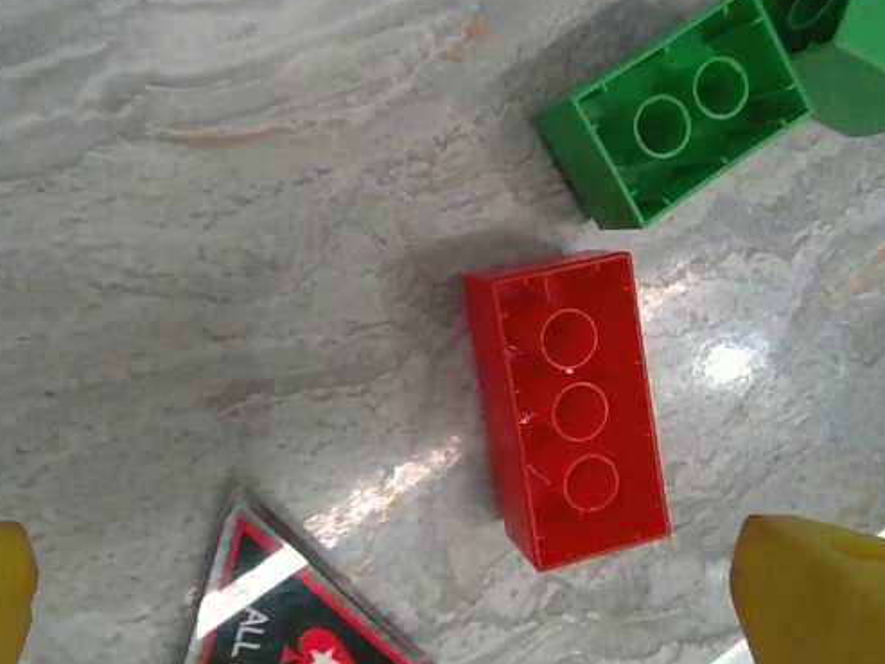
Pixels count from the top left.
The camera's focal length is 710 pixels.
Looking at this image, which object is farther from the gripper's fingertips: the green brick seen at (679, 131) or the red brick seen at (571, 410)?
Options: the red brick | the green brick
the green brick
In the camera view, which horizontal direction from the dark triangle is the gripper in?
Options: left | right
right
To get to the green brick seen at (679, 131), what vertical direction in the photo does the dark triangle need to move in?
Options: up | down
up
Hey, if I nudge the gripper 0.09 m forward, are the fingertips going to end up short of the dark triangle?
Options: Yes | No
No
